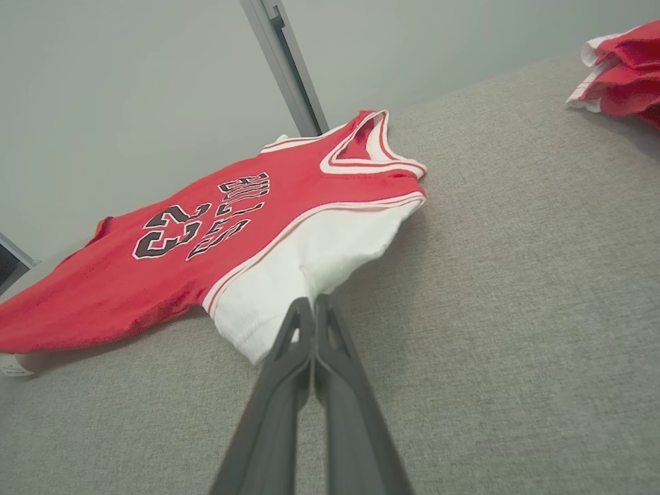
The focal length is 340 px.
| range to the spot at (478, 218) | 0.22 m |
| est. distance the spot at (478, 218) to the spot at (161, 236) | 0.29 m |
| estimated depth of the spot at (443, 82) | 0.70 m |
